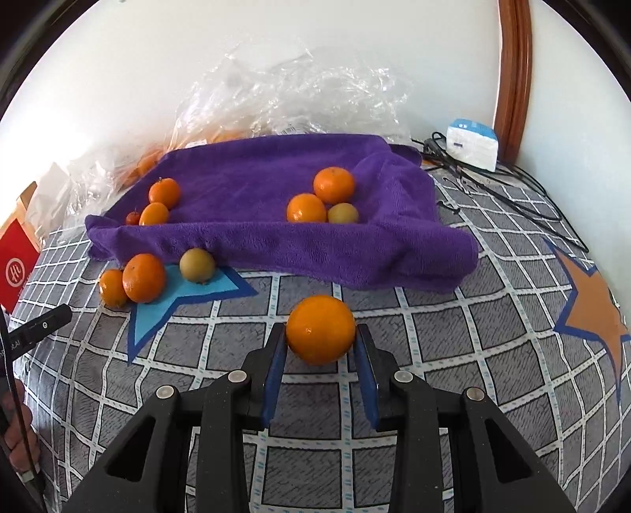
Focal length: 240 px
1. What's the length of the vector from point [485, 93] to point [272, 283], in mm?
584 millimeters
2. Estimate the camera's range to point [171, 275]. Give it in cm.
17.9 centimeters
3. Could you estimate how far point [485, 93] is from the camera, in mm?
333 millimeters
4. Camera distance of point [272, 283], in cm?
17.0 centimeters
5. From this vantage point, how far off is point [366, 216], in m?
0.201 meters
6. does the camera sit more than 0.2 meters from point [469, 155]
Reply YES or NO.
YES
